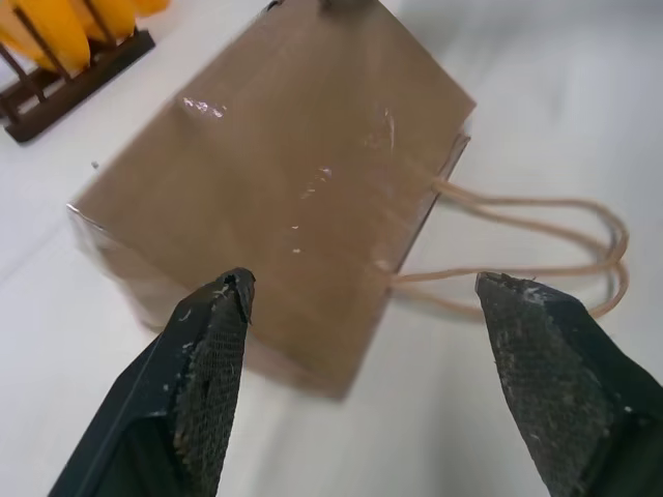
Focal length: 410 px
Query: Distance of the spot at pixel column 374, row 60 from the lens? Round it.
Result: approximately 21 cm
Query: How far is the spot at pixel column 482, row 132 away from the spot at pixel column 563, row 309? Round it.
Result: approximately 21 cm
Query: Measure the straight-line distance from the spot at pixel column 399, row 355 to the spot at pixel column 374, row 60. Round it.
Result: approximately 15 cm
